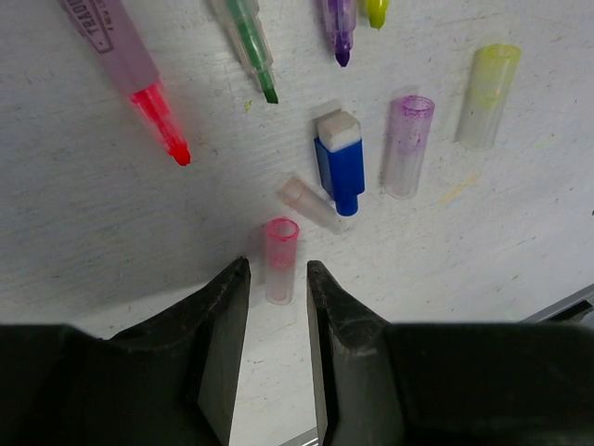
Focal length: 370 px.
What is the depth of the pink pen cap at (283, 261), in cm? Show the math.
True span ≈ 1.2 cm
Endpoints: (265, 261), (294, 261)
Apparent span = 294 - 265 = 29 px
Depth = focal length · true span / apparent span = 370 · 1.2 / 29 = 15.3 cm
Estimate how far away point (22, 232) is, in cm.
10.4
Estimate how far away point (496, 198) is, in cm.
20.1
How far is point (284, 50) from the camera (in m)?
0.102
